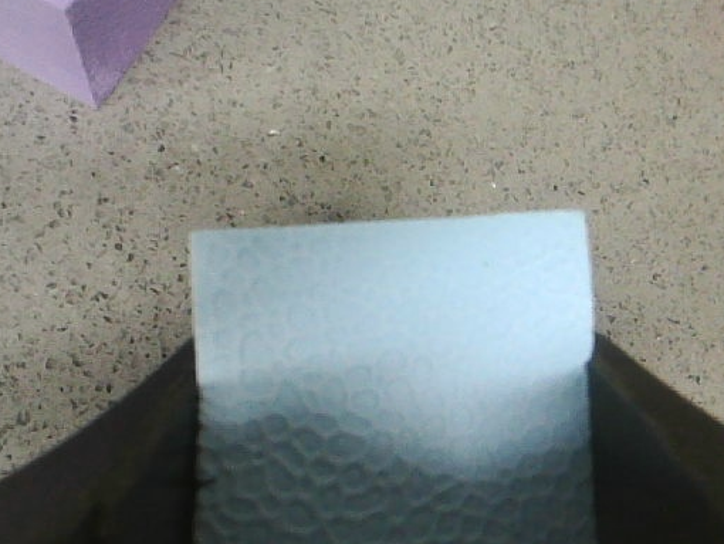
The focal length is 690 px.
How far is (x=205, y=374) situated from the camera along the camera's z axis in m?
0.100

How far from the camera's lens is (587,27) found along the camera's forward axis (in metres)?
0.292

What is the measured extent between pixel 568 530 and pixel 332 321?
0.045 meters

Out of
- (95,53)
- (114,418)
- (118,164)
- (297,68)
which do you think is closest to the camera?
(114,418)

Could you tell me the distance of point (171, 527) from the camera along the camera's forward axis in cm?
9.0

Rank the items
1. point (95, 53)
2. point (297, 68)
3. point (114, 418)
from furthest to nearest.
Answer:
point (297, 68) > point (95, 53) > point (114, 418)

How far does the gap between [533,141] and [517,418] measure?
0.630 feet

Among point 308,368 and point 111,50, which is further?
point 111,50

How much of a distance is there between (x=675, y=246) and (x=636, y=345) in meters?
0.046

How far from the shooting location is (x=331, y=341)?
10.1cm

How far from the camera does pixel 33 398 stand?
0.216 metres

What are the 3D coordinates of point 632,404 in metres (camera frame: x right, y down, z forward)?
(0.035, 0.017, 0.090)

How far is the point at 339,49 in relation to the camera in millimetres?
264

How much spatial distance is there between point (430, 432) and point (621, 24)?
0.258 m

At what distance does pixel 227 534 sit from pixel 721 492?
0.204 ft

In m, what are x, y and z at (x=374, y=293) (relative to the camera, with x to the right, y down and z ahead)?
(0.002, 0.003, 0.101)

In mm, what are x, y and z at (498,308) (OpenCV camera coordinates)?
(20, 5, 103)

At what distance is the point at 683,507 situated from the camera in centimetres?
7.6

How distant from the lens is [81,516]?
0.069 meters

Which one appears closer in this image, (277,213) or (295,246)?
(295,246)

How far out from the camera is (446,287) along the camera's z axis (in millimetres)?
102

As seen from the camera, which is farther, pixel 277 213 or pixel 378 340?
pixel 277 213

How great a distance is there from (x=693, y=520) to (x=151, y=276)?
189 mm
